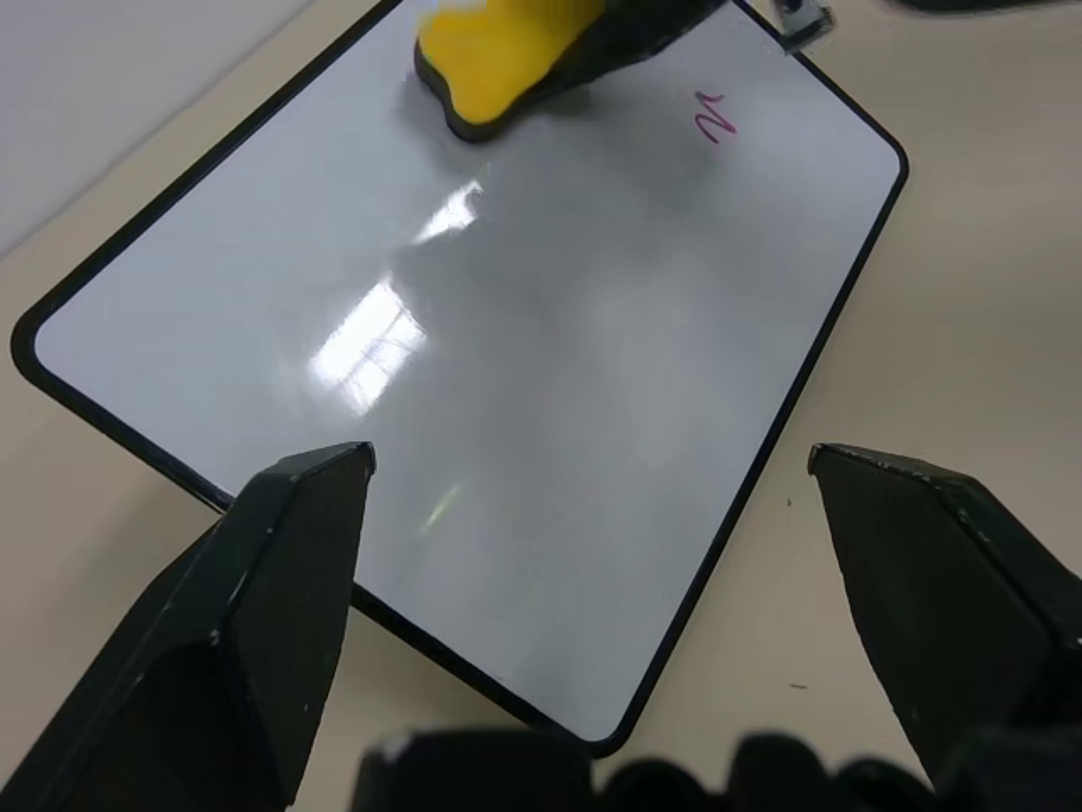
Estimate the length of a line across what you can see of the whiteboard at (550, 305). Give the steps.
Physical size ≈ 19.1 cm
Opposite edges: (263, 108), (766, 454)
Apparent size = √((766 − 263)² + (454 − 108)²) = 611 px
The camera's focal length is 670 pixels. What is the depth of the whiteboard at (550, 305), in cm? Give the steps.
Distance from the camera = focal length × physical size / apparent size = 670 × 19.1 / 611 = 20.9 cm
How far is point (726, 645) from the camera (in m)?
0.205
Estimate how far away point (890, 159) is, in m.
0.287
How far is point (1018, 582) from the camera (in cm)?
6.4
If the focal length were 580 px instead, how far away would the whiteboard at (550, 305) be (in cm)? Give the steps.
Distance from the camera = focal length × physical size / apparent size = 580 × 19.1 / 611 = 18.1 cm
